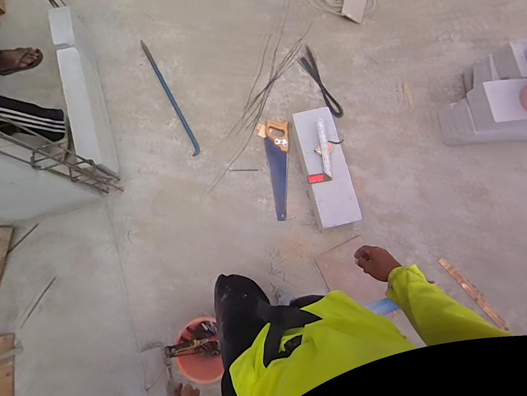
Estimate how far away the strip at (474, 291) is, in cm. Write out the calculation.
Edge pixels: (441, 258), (506, 330)
Real size ≈ 46.0 cm
Apparent size = sqrt((506 - 441)^2 + (330 - 258)^2) = 97 px
Focal length ≈ 280 px
Distance = focal length * real size / apparent size = 280 * 46.0 / 97 = 132.8 cm
